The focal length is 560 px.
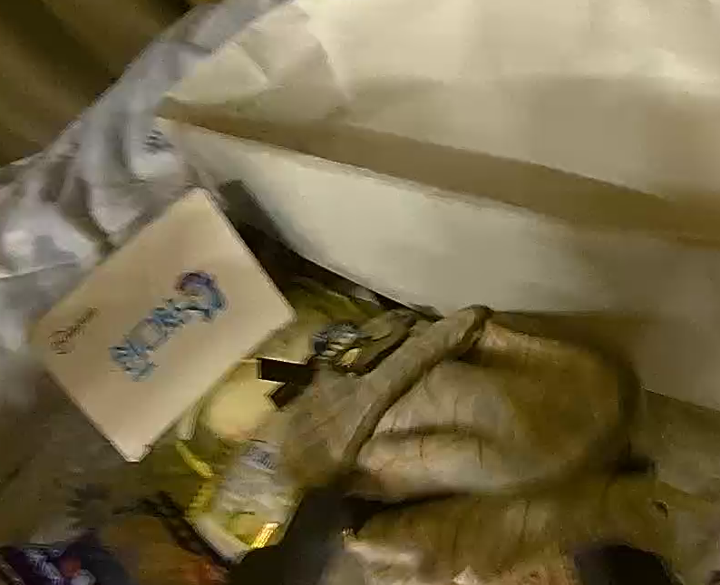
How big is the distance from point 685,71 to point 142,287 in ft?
0.75

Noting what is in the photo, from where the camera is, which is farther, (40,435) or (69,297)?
(40,435)

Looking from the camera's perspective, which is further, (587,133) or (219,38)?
(219,38)

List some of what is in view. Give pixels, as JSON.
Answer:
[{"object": "tan cloth", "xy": [504, 419]}, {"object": "bin", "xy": [549, 165]}]

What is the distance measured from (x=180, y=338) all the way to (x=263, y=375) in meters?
0.04

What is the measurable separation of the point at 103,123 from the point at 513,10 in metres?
0.32

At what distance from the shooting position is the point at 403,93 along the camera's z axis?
32.1cm

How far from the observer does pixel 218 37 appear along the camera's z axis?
41.0 cm

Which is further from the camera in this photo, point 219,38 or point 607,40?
point 219,38

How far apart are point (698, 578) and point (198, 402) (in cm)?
19.3

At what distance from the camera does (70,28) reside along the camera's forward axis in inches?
38.21

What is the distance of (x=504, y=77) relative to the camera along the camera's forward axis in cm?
28.3

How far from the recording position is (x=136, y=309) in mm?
204

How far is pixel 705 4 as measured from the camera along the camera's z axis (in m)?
0.17

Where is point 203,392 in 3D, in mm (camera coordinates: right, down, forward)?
(-64, 39, 218)

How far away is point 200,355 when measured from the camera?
8.54 inches

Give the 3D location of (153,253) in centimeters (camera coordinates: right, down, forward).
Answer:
(-7.9, -1.6, 20.2)

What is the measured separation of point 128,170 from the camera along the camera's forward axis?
350mm
